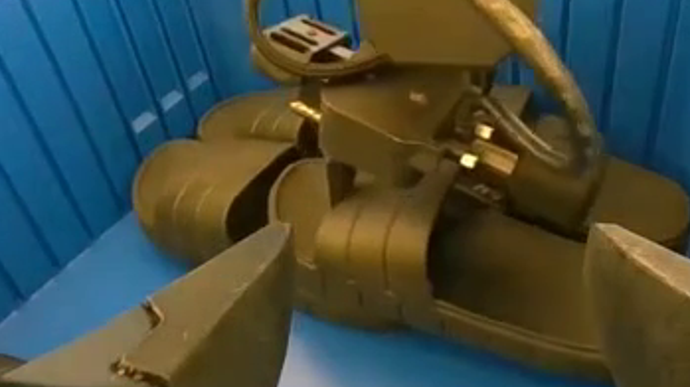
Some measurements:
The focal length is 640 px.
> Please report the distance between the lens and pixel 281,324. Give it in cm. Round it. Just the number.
10
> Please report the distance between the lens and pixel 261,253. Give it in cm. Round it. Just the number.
9
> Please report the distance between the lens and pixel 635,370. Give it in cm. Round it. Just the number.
9
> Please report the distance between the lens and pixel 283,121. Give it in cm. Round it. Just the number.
38
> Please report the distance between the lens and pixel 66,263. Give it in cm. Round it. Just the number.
42
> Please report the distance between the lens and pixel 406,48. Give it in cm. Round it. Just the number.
22
